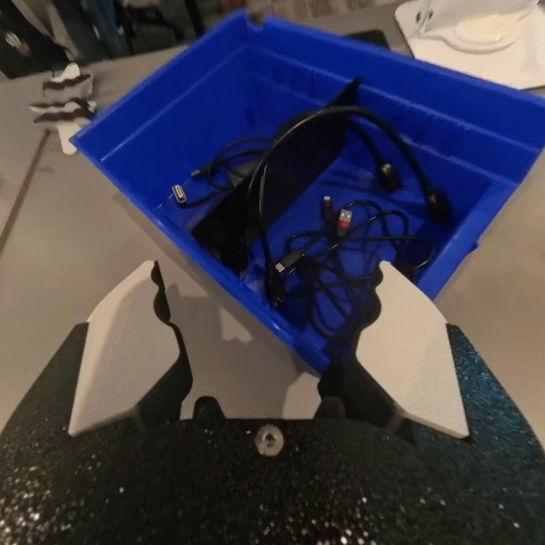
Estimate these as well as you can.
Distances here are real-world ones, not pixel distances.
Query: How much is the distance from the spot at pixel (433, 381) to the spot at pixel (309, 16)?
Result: Best guess: 93.5 in.
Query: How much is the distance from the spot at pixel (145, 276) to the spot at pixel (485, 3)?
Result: Best guess: 22.4 in.
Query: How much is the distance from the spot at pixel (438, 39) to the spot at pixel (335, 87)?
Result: Best guess: 9.5 in.
